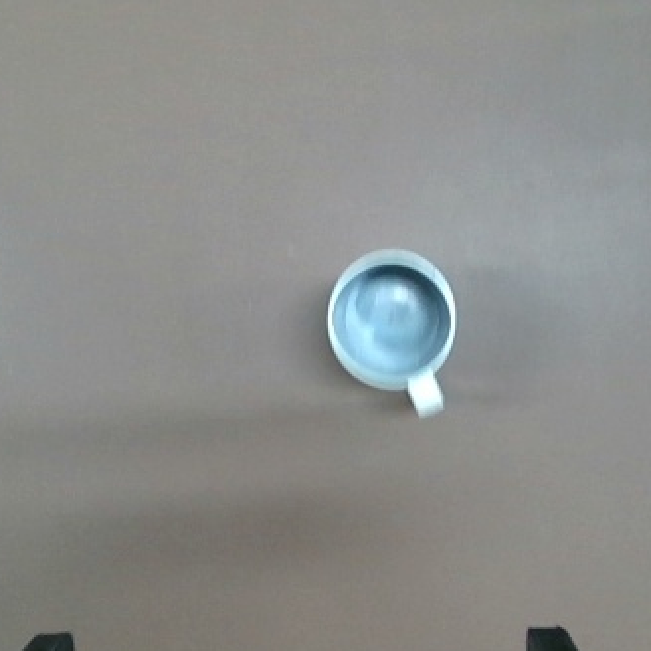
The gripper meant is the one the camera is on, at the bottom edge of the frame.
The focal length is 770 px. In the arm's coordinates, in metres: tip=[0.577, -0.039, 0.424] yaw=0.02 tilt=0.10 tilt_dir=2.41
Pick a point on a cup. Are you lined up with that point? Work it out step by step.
Cup: pixel (392, 305)
Where the gripper would land: (377, 414)
Offset right in the image ~ 0.014 m
Offset up in the image ~ 0.083 m
Image right, in the arm's axes = (cos(yaw), sin(yaw)) = (cos(0.02), sin(0.02)) = (1.000, 0.020)
Image up, in the arm's axes = (-sin(yaw), cos(yaw)) = (-0.020, 1.000)
Move = offset right * image right + offset up * image up = 0.014 * (1.000, 0.020) + 0.083 * (-0.020, 1.000) = (0.012, 0.083) m
New position = tip + move = (0.577, -0.039) + (0.012, 0.083) = (0.589, 0.044) m
Length of the move = sqrt(0.012**2 + 0.083**2) = 0.084 m
Lined up (within 0.02 m)? 0.084 >= 0.02, so no
